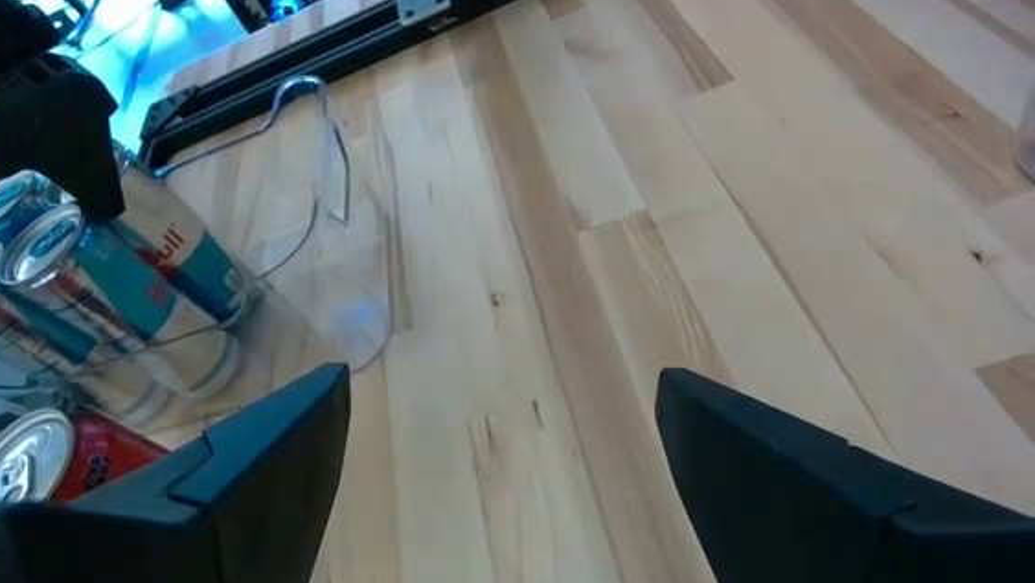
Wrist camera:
> The can at (72, 269) — how wide is it in reality? Round it. Tell me briefly.
Width-wise, the can at (72, 269) comes in at 5 cm.
> how long the can at (72, 269) in real life
Round it. Tell me briefly.
The longest side of the can at (72, 269) is approximately 14 cm.
> What's the depth to the can at (72, 269)? Round it. Tell me briefly.
The can at (72, 269) lies at roughly 30 cm from the camera.
